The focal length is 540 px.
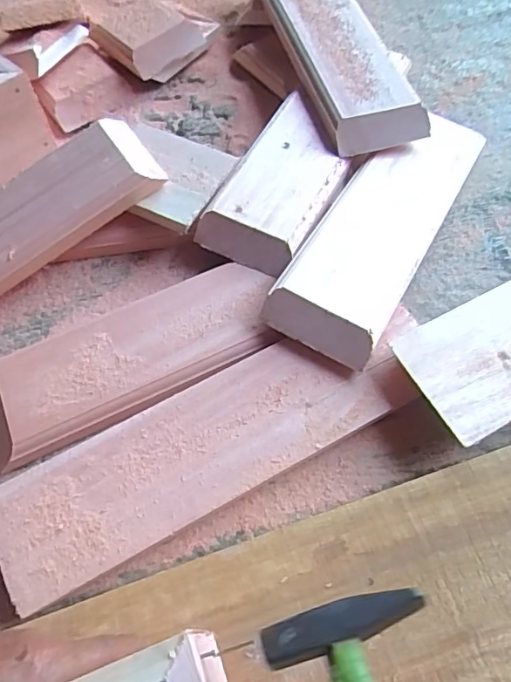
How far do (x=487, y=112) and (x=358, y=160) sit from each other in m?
0.232

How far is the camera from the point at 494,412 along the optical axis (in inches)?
18.17

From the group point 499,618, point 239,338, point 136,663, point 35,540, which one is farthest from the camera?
point 239,338

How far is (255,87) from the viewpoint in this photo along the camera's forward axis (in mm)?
742

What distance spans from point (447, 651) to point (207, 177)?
49.2 centimetres

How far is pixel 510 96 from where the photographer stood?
0.718 metres

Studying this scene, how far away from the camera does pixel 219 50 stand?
781 mm

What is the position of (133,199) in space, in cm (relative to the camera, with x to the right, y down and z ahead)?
(-13.0, -15.1, 57.4)

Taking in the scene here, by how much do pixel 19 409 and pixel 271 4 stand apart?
23.93 inches

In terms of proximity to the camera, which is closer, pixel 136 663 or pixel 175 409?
pixel 136 663

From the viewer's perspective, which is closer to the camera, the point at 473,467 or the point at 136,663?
the point at 136,663

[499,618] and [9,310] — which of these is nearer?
[499,618]

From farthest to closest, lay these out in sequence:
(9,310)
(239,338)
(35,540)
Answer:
(9,310), (239,338), (35,540)

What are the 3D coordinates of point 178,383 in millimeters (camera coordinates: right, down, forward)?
(-73, 40, 512)

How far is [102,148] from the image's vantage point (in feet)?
1.916

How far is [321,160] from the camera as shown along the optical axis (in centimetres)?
59.6

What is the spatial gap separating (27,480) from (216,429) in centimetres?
16.9

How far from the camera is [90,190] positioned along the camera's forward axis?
55.9cm

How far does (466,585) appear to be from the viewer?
415mm

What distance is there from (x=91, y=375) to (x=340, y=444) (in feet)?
0.802

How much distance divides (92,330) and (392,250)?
313 mm

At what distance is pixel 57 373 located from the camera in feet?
1.692

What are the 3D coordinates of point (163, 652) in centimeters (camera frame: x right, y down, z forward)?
(-5.3, 17.8, 30.8)
